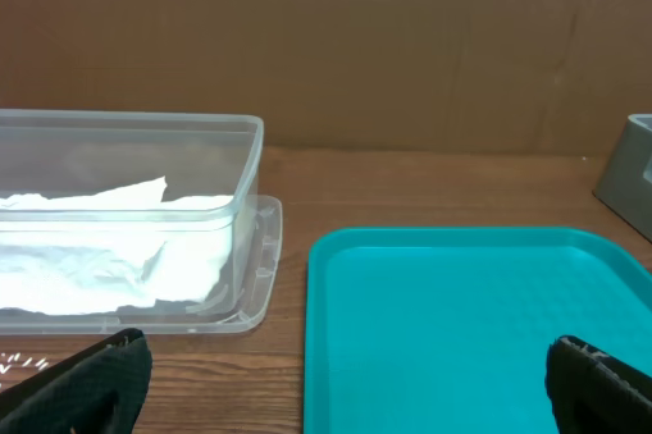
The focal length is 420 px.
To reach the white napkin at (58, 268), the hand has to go left.
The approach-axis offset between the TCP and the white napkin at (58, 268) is 182 millimeters.
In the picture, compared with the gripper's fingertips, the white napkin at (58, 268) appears higher.
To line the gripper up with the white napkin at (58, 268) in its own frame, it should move 217 millimeters left and 104 millimeters down.
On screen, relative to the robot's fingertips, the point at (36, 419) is lower.
